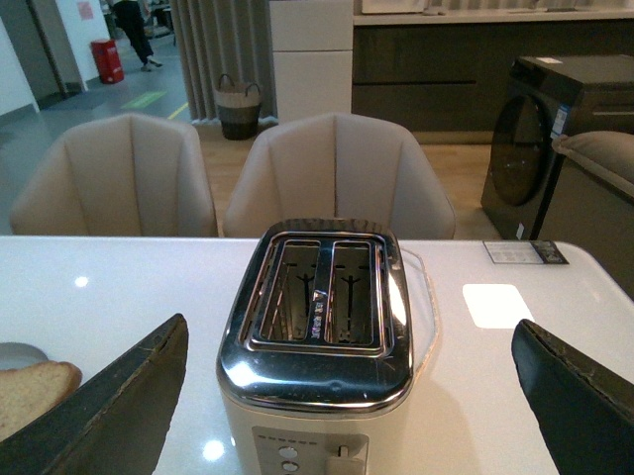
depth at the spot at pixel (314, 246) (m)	0.43
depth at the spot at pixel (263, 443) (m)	0.29
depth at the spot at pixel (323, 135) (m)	0.92
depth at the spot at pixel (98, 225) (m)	0.98
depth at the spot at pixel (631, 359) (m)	0.53
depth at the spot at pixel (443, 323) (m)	0.59
